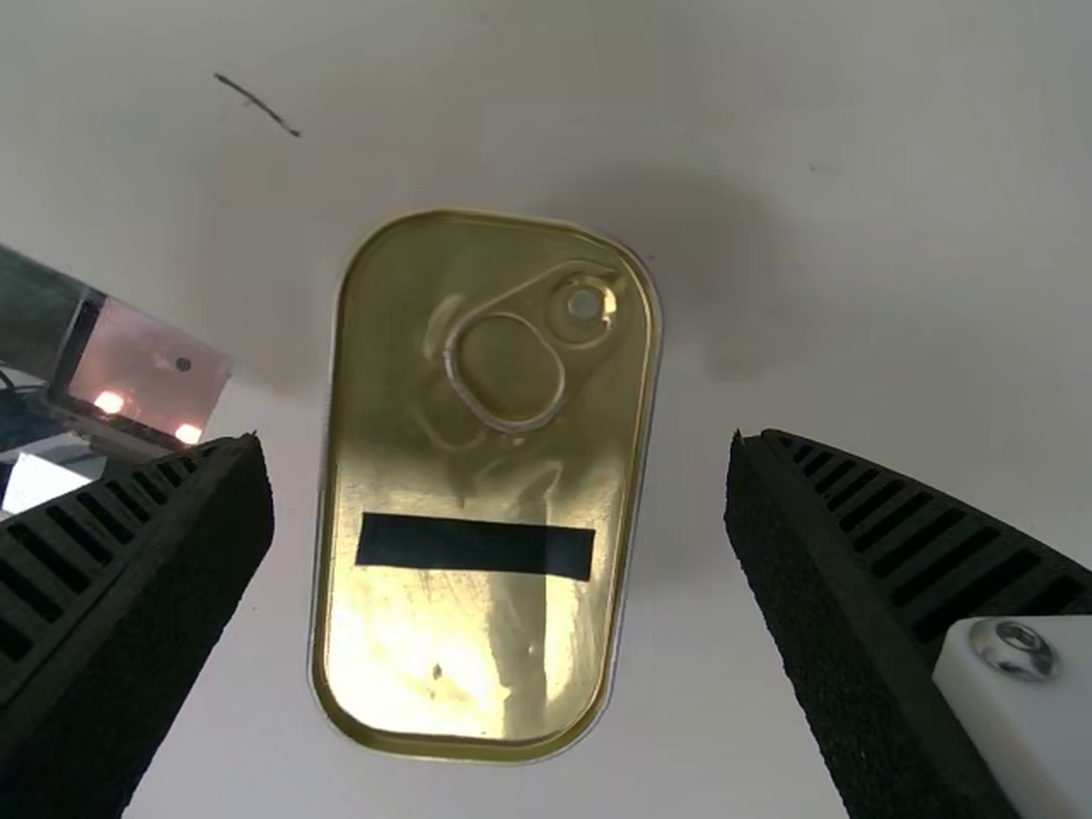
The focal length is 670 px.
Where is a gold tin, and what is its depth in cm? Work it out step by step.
Pixel: (437, 661)
Endpoints: (450, 757), (510, 218)
Span in the image = sqrt((510 - 450)^2 + (757 - 218)^2) = 542 px
Real span ≈ 10.0 cm
Depth = focal length * real span / span in the image = 670 * 10.0 / 542 = 12.4 cm
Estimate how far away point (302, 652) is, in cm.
17.2
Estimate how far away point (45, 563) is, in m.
0.080
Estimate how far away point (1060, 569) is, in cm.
7.4
